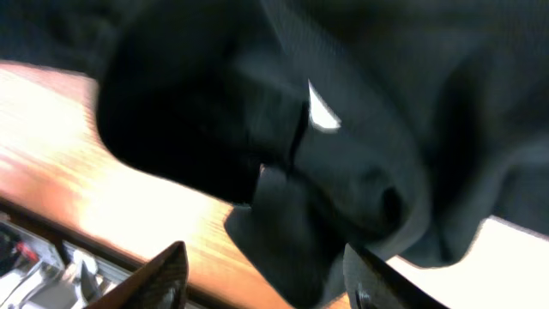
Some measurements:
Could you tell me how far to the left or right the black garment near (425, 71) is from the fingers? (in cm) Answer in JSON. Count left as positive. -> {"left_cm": -7.4}
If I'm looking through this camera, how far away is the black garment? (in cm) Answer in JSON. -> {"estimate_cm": 13.3}
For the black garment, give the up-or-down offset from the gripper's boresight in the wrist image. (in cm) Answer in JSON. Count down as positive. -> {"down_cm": -5.2}
